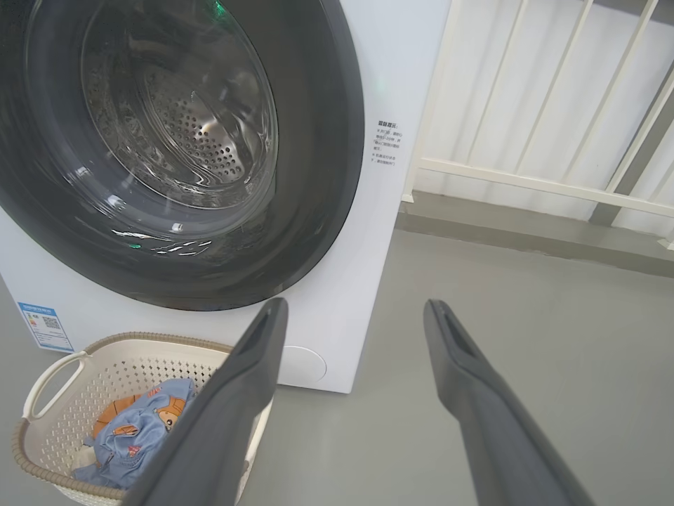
Prompt: Tell me how far into the scene the white railing located at <601, 195> sits, measured from the camera.
Response: I'd estimate 1.186 m.

Prompt: If you measured from the camera, would point <127, 355> or point <1, 336> be closer?
Response: It looks like point <127, 355> is nearer.

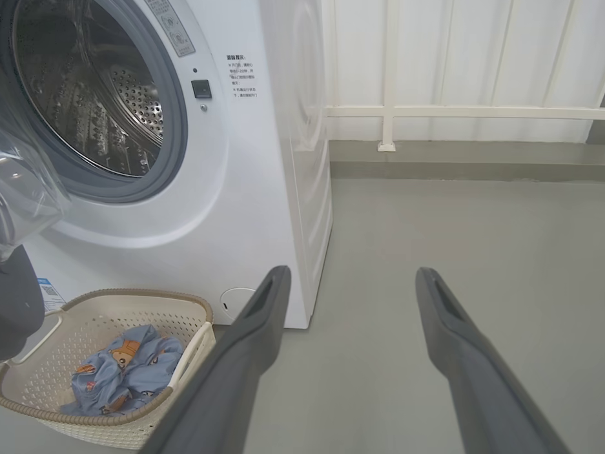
Prompt: Tell me how far into the scene point <261, 75> sits, measured from the camera.
Response: I'd estimate 0.366 m.

Prompt: If you measured from the camera, would the cream basket located at <92, 299> or point <28, 409> be closer?
Response: It looks like point <28, 409> is nearer.

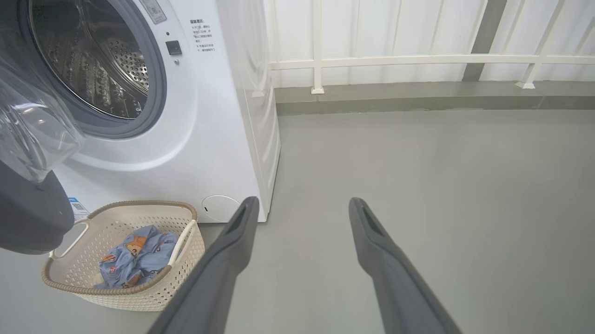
Prompt: Tell me how far into the scene the cream basket located at <139, 299> sits, measured from the camera.
Response: I'd estimate 0.398 m.

Prompt: If you measured from the camera, would point <226, 139> or point <490, 87> be closer?
Response: It looks like point <226, 139> is nearer.

